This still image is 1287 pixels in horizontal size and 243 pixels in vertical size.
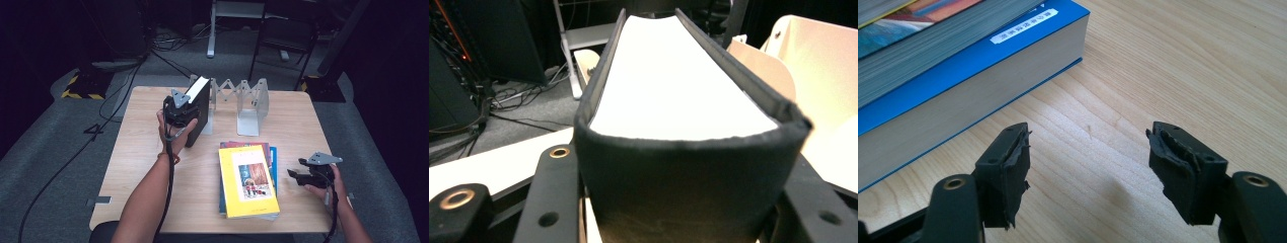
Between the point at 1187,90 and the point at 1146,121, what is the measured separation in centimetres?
4.6

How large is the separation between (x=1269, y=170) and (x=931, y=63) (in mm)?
201

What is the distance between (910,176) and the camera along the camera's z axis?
0.374 ft

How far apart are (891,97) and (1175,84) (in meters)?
0.172

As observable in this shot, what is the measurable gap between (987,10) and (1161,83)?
124 mm

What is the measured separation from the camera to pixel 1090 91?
0.502 ft

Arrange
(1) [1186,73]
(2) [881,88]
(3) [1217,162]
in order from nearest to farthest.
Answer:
(3) [1217,162], (2) [881,88], (1) [1186,73]

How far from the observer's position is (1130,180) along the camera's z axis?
0.123 metres

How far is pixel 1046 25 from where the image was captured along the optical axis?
129mm

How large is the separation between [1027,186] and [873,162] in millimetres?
71

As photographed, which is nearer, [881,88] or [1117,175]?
[881,88]

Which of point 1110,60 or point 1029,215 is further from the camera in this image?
point 1110,60

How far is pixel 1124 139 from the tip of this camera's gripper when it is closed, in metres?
0.034

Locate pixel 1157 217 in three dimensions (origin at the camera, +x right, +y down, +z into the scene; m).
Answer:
(0.044, 0.050, 0.114)

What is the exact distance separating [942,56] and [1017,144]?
0.066 metres

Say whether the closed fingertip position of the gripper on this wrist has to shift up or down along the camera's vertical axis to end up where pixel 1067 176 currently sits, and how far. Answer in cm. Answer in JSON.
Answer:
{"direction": "down", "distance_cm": 2.4}

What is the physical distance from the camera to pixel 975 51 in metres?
0.116

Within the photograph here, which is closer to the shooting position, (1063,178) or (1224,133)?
(1063,178)

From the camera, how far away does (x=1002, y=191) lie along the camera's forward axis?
0.212 feet

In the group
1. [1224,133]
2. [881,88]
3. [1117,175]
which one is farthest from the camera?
[1224,133]

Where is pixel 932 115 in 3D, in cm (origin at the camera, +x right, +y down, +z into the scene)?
(-6.7, -0.3, 10.5)

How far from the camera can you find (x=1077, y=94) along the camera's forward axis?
5.94 inches

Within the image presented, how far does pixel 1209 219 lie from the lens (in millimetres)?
69

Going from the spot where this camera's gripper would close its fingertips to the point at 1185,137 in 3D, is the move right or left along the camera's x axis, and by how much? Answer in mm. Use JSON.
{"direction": "right", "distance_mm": 32}

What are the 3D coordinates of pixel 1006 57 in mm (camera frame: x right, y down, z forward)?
(-34, -33, 115)

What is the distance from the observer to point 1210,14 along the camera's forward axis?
0.215 meters

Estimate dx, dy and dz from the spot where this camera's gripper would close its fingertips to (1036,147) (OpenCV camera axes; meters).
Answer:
(-0.030, 0.009, 0.016)
